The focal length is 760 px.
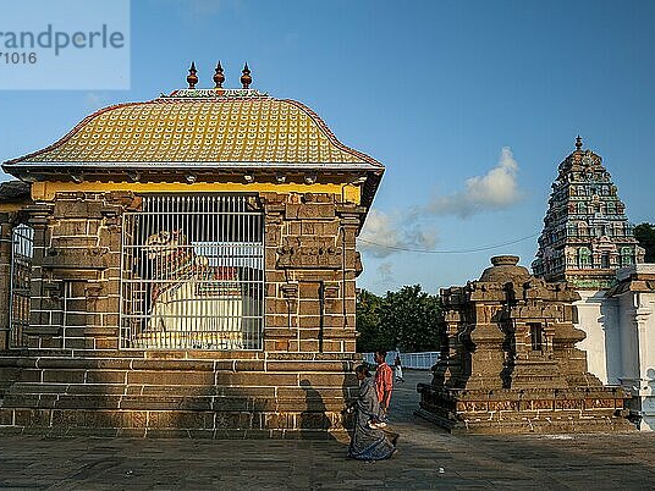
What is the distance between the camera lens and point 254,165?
13.1 meters

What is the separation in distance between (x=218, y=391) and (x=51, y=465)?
3434 millimetres

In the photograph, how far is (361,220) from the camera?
1441cm

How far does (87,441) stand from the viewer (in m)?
11.9

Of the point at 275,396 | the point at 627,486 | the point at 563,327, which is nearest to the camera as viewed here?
the point at 627,486

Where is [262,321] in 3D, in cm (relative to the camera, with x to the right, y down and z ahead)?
(-113, 132, 1322)

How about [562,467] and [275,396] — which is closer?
[562,467]

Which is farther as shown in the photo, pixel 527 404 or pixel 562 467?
pixel 527 404

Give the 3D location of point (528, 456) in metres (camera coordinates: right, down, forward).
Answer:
(2.89, 3.03, 11.04)

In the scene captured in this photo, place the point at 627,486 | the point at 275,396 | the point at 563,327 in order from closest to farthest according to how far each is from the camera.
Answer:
the point at 627,486 < the point at 275,396 < the point at 563,327

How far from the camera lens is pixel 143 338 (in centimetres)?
1328

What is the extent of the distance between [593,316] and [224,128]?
27.2 feet

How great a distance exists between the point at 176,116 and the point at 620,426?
397 inches

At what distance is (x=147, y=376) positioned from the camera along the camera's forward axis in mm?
12850

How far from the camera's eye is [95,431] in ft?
40.6

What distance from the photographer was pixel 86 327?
1307cm

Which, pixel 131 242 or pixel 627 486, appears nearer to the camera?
pixel 627 486

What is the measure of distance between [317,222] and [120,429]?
15.6ft

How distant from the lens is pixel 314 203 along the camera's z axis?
13.4m

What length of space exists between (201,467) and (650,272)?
9543 millimetres

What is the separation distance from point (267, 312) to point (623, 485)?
6.33 meters

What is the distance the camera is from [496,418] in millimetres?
13945

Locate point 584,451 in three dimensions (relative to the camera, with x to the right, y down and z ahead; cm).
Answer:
(384, 307, 1147)
